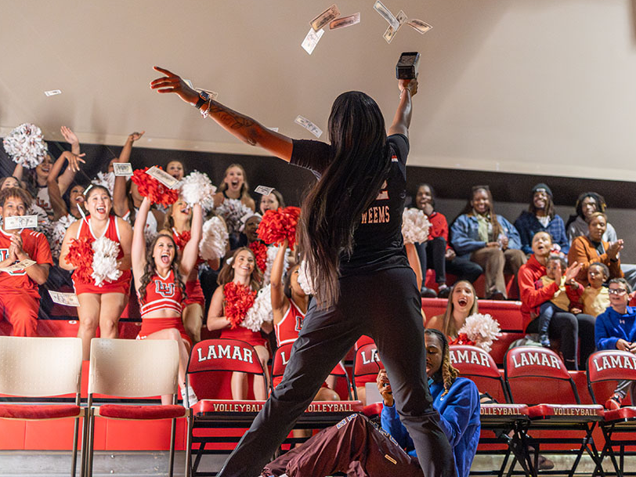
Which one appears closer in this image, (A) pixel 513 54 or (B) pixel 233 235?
(B) pixel 233 235

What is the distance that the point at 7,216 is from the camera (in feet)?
21.7

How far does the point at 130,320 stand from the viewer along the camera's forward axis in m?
7.32

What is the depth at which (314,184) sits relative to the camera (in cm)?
268

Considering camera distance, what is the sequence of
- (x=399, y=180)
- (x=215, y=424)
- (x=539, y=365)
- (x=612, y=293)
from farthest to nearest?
(x=612, y=293) → (x=539, y=365) → (x=215, y=424) → (x=399, y=180)

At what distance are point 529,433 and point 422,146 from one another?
4144mm

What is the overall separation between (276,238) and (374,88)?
12.0 ft

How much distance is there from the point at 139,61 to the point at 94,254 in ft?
9.56

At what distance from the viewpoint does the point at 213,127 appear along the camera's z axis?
879 centimetres

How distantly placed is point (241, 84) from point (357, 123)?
20.8ft

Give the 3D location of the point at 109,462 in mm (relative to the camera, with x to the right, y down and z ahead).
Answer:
(-1468, 1576, 5397)

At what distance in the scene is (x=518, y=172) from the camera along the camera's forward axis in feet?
31.0

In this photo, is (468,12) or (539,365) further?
(468,12)

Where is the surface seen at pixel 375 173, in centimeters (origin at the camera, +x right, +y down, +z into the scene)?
(20, -22, 265)

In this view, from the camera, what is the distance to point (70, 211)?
25.0ft

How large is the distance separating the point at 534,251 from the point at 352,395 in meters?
3.05

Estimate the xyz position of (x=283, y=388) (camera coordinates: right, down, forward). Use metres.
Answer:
(-0.12, 0.50, 2.57)

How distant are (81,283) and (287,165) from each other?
3273 millimetres

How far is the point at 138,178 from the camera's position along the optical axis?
6636 millimetres

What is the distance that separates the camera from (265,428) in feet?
8.36

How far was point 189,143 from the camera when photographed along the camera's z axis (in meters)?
8.66

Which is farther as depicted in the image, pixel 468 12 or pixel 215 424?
pixel 468 12

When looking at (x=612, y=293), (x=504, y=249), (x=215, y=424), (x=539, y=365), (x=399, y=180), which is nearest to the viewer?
(x=399, y=180)
